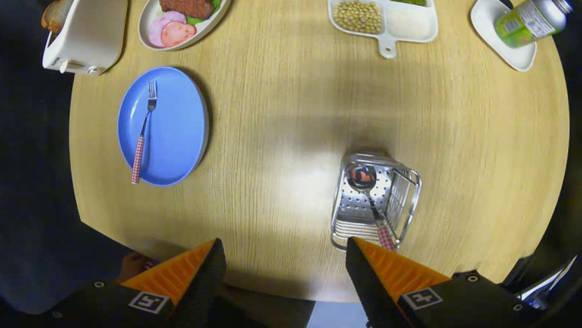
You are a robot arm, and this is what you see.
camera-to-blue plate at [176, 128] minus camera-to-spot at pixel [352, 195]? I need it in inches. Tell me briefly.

By about 1.8 in.

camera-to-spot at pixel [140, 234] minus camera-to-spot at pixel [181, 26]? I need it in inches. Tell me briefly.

By about 4.8 in.

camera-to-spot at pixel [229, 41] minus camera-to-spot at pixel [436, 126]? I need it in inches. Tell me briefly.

By about 1.8 in.

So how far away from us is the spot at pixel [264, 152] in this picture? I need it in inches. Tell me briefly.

I'd say 13.0 in.

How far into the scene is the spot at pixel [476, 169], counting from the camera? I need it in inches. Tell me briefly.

The camera is 10.2 in from the spot at pixel [476, 169].

